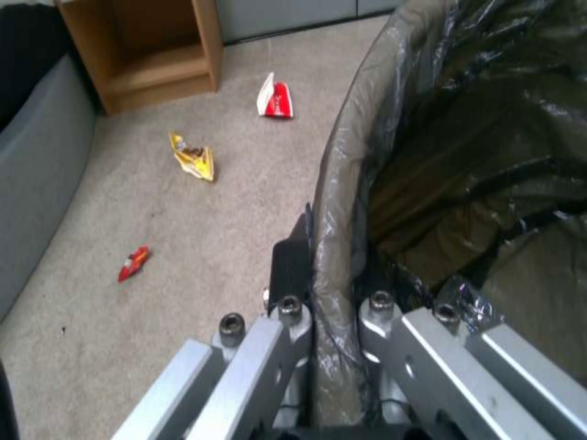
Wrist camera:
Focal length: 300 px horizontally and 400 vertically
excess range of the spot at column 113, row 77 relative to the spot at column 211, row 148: 0.186 metres.
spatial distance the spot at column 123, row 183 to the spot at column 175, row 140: 0.164 metres.
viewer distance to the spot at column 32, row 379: 0.530 metres.
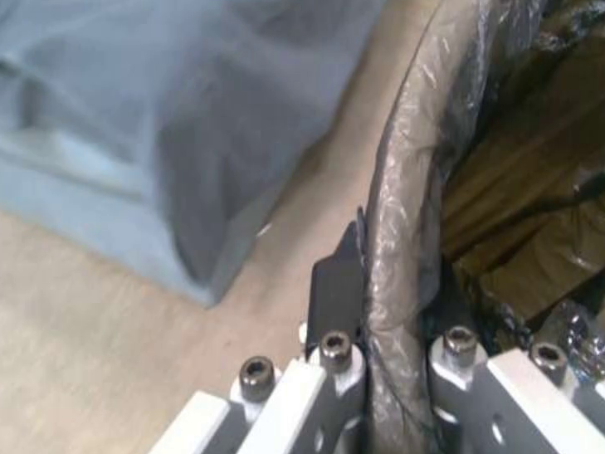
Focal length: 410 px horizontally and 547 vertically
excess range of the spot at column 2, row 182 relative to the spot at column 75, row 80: 0.283 metres.
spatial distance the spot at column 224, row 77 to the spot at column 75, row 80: 0.134 metres.
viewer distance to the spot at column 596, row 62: 0.162 metres.
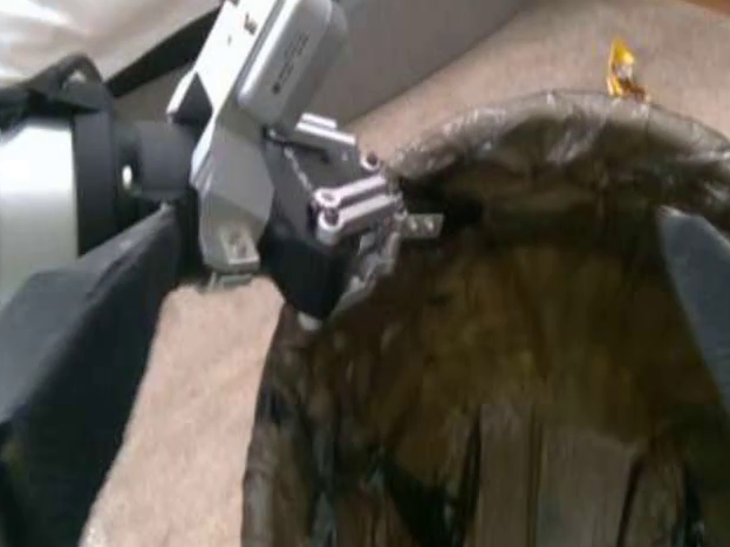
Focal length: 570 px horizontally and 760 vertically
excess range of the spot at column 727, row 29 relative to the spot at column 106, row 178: 0.813 metres.
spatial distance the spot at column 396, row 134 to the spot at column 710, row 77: 0.543 metres.
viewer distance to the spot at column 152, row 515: 0.684 metres.
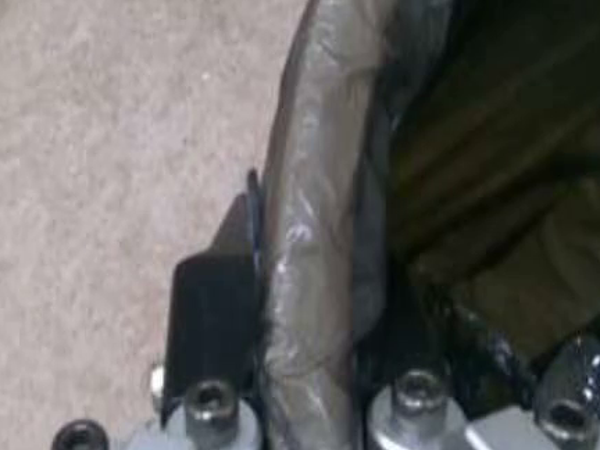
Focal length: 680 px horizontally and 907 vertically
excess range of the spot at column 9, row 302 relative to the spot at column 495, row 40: 0.365 metres.
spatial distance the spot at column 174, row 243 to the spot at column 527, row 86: 0.425 metres.
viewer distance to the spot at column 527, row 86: 0.203 metres.
